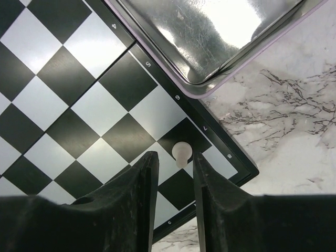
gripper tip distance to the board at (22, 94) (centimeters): 12.6
